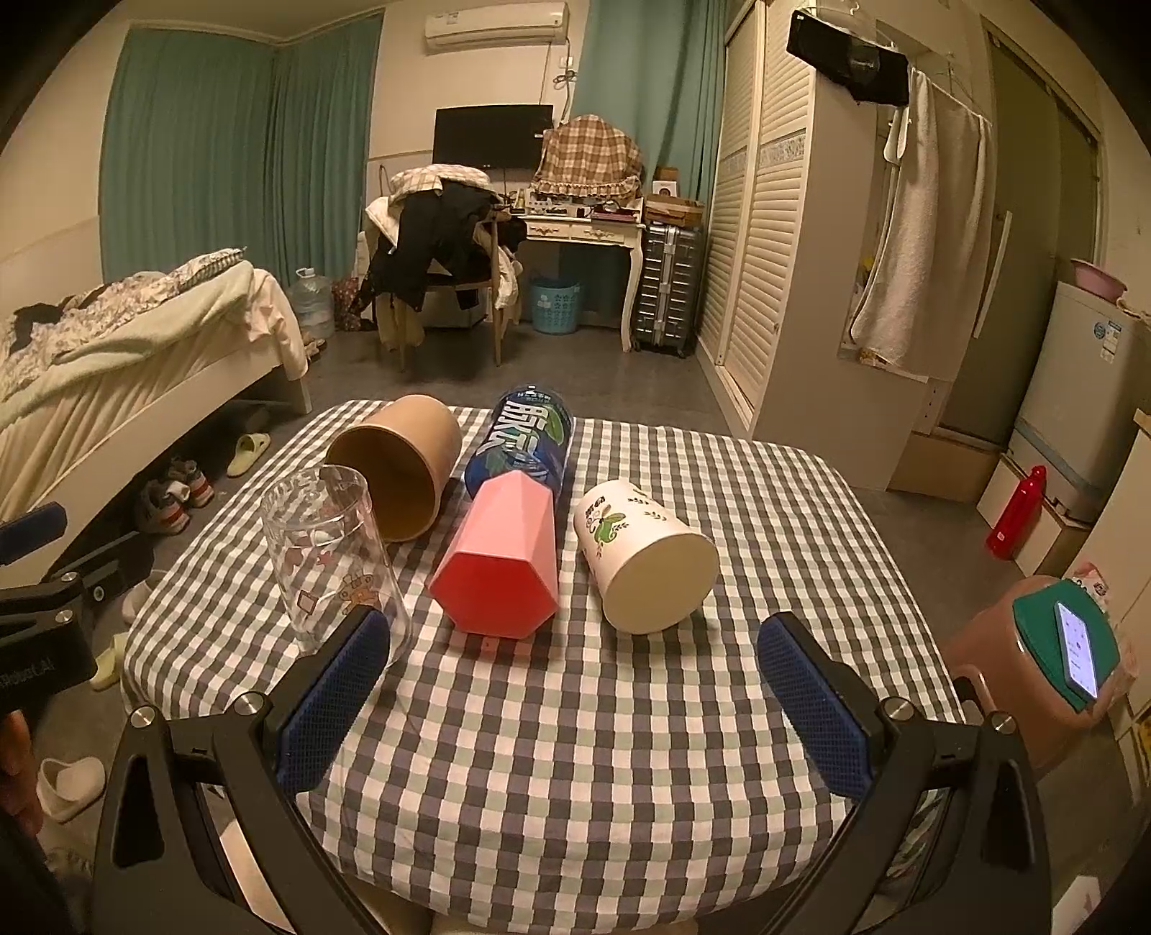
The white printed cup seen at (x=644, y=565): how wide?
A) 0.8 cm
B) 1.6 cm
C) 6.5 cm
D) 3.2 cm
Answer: C
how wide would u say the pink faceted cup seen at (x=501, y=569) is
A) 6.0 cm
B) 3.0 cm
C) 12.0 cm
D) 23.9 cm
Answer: A
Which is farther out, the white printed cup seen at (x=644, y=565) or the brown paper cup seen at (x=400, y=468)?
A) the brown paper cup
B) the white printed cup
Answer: A
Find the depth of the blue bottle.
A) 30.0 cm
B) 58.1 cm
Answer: A
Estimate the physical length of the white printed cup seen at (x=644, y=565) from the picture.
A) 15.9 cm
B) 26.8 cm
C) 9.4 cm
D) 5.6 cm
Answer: C
